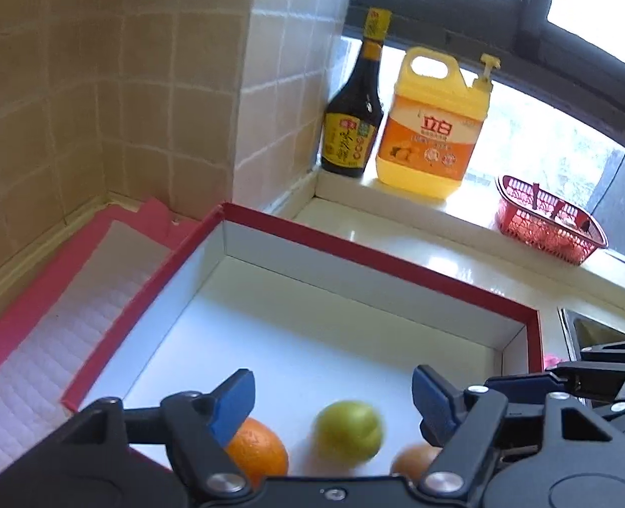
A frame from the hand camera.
Looking at this photo, what's the depth of the red-rimmed box located at (382, 265)?
=> Its depth is about 306 mm.
Say the depth of the orange located at (257, 450).
=> The depth is 183 mm.
In this picture, how far from the camera is the green fruit located at (349, 430)?
=> It's roughly 204 mm from the lens.
Need the camera-distance difference: the spot at pixel (605, 107) minus the spot at pixel (424, 383).
=> Around 298 mm deeper.
Say the depth of the spot at pixel (323, 312).
=> The spot at pixel (323, 312) sits about 327 mm away.
Note to self: check how much farther the spot at pixel (411, 203) is from the camera than the spot at pixel (99, 310).
=> Estimated 264 mm.
How far is the spot at pixel (488, 434) from me, looking through this camera?
=> I'd estimate 67 mm.
